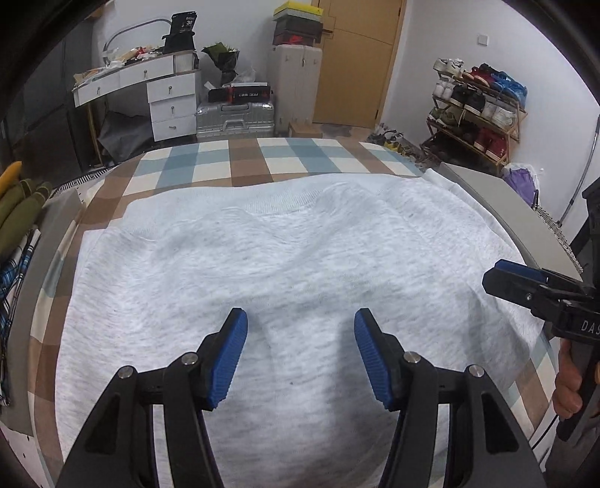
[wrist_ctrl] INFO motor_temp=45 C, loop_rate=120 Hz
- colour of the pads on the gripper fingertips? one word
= Blue
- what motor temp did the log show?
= The log shows a motor temperature of 45 C.
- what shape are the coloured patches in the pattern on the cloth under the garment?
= Squares and rectangles
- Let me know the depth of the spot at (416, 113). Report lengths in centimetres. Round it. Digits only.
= 162
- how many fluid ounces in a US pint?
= 16 fluid ounces
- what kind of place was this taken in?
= It's an indoor room with a white desk, a shoe rack and a door in the background.
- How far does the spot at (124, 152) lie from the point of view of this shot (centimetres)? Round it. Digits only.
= 121
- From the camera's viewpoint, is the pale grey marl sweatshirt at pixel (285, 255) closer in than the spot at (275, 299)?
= No.
